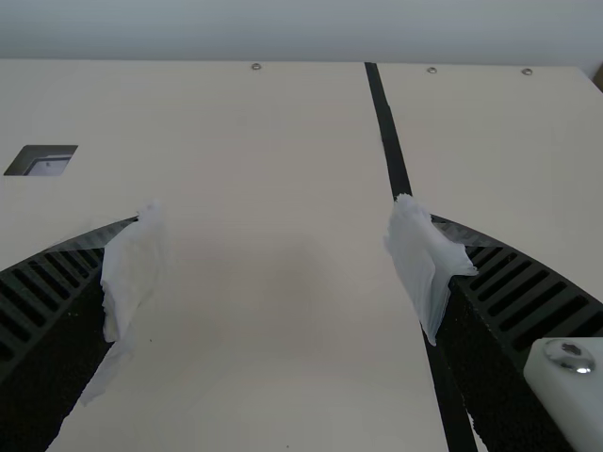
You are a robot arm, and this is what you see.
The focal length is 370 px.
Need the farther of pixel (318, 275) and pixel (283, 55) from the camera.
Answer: pixel (283, 55)
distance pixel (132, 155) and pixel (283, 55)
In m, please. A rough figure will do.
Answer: 0.30
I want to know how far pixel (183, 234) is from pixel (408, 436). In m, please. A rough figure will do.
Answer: 0.25
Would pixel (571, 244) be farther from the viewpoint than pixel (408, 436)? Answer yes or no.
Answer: Yes
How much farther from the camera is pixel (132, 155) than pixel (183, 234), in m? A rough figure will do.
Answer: 0.07
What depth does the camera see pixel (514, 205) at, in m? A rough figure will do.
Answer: 0.37
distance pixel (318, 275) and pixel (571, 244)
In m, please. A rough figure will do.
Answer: 0.24
